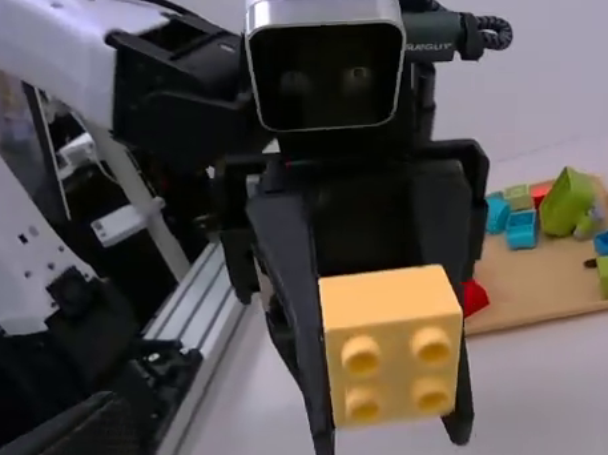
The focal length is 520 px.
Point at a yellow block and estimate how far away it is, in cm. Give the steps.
Position in the image: (389, 355)
Edges: (386, 271), (404, 419)
Apparent size = sqrt((404 - 386)**2 + (419 - 271)**2) = 149 px
Actual size ~ 3.6 cm
Distance from the camera = focal length * actual size / apparent size = 520 * 3.6 / 149 = 12.6 cm
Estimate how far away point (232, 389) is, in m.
0.573
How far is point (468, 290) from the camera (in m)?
0.538
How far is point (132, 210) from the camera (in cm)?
113.0
